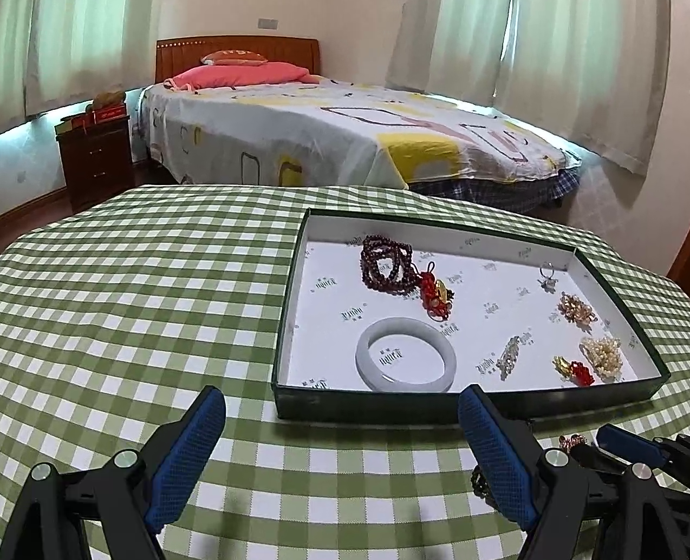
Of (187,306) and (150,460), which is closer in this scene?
(150,460)

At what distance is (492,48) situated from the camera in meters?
1.374

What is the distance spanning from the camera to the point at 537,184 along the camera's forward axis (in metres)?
1.039

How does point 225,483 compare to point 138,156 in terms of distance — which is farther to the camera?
point 138,156

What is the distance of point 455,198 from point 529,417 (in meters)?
0.553

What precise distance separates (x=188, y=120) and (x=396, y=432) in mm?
1281

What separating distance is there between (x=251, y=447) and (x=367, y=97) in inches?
56.13

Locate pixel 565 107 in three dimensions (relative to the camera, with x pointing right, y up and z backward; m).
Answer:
(1.072, 0.869, -1.210)

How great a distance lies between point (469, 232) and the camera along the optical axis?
0.340m

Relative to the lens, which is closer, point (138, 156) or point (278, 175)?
point (278, 175)

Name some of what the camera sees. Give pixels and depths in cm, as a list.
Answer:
- green checked tablecloth (126, 304): 23.7 cm
- bed (343, 131): 54.7 cm
- nightstand (97, 158): 144.4 cm

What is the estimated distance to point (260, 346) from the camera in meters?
0.223

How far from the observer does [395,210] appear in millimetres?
419

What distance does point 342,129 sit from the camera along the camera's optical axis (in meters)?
0.549

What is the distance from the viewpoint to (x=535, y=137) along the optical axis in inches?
51.59

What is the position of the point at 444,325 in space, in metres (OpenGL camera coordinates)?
(0.079, -0.036, -0.256)

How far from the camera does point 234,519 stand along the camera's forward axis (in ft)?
0.411

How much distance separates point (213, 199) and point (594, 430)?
474 millimetres
